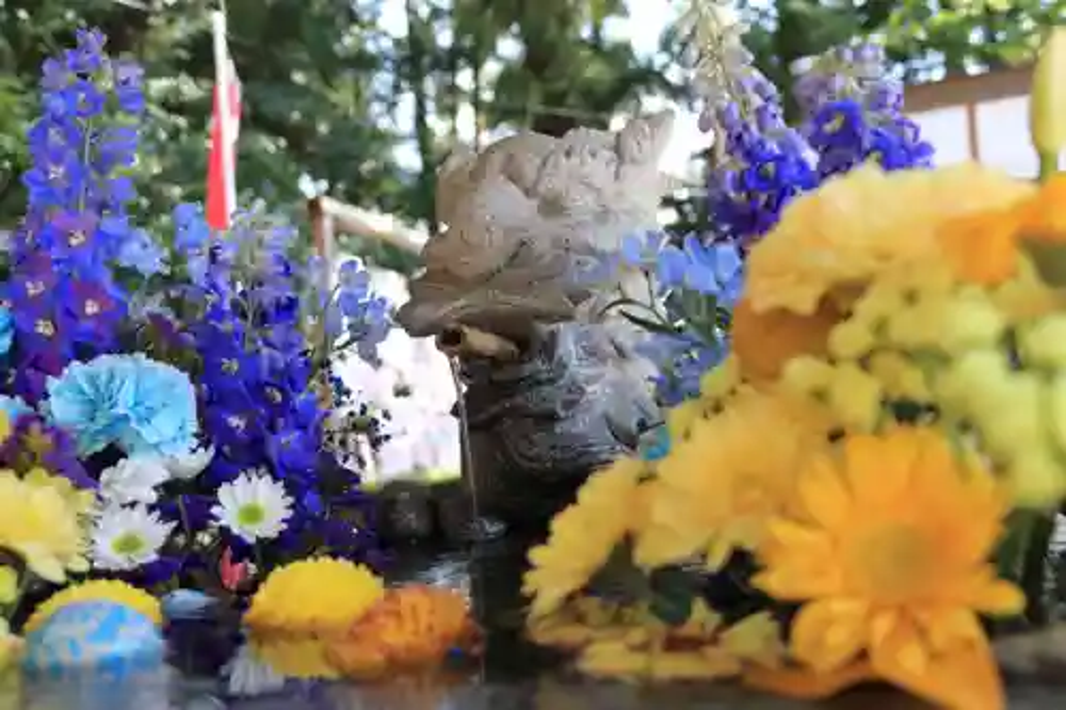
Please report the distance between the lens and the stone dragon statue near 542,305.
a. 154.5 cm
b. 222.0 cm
b.
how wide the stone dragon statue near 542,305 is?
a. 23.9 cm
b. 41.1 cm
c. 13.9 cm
a.
